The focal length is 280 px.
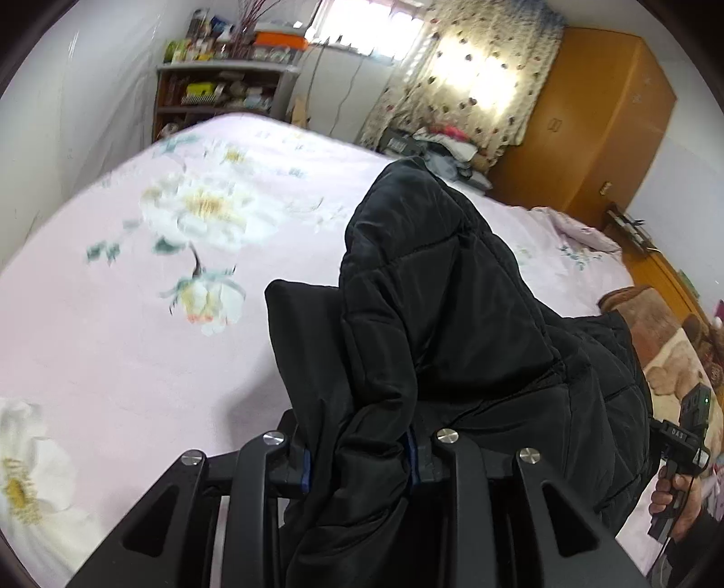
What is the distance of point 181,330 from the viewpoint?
0.664 feet

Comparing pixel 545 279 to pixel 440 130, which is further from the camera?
pixel 440 130

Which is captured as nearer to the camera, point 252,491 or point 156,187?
point 252,491

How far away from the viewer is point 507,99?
3.905 feet

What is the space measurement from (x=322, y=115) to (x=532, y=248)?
1.42 m

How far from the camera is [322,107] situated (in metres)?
1.36

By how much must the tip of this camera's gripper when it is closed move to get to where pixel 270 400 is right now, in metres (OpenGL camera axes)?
(-0.068, -0.036, -0.074)

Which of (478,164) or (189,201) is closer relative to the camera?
(189,201)

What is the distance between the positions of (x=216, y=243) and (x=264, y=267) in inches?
2.56

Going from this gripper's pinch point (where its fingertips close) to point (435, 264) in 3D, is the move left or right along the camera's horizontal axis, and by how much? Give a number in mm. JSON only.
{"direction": "right", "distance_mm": 33}

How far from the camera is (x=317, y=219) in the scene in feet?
1.32

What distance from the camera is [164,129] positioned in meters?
0.96

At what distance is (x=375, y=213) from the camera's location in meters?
0.12

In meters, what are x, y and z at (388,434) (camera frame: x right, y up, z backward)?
(0.009, -0.035, -0.073)

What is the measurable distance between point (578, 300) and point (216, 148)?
101.5cm

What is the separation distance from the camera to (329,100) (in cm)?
132.7

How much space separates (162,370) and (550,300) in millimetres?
728

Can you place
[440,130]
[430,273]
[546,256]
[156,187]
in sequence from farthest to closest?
[440,130]
[546,256]
[156,187]
[430,273]

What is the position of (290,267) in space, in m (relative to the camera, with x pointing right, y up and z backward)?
(-0.076, 0.050, -0.310)

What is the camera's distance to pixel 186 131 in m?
0.45

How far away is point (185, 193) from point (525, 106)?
1.93 m

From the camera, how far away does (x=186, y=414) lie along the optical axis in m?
0.17

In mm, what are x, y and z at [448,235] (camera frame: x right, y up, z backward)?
(42, 35, -121)

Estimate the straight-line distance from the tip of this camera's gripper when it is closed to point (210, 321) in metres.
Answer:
0.16

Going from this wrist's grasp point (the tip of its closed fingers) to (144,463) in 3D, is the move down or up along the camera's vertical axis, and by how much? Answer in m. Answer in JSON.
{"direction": "down", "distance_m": 0.069}

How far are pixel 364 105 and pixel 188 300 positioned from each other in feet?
5.50

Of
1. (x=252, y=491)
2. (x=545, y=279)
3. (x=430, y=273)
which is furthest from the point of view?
(x=545, y=279)
